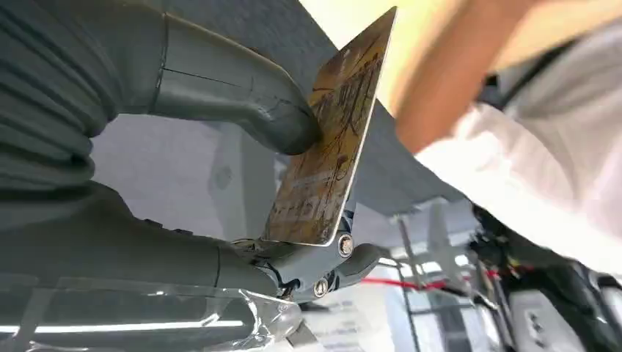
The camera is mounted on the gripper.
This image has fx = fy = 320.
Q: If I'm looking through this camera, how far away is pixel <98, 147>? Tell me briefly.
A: Close to 175.2 cm.
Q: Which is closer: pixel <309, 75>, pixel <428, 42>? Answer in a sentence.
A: Pixel <428, 42> sits closer.
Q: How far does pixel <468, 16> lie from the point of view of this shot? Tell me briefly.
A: 36.9 cm from the camera.
